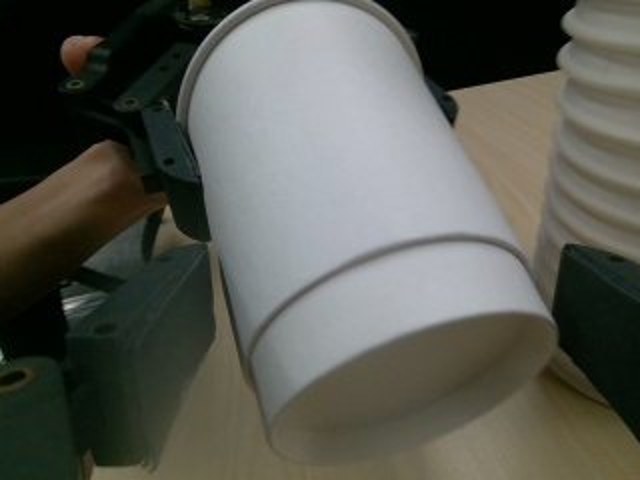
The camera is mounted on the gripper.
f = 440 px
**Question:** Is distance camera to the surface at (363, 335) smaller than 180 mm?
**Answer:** Yes.

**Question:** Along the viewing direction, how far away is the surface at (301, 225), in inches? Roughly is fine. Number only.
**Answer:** 3

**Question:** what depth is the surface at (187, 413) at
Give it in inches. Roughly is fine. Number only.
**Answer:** 8

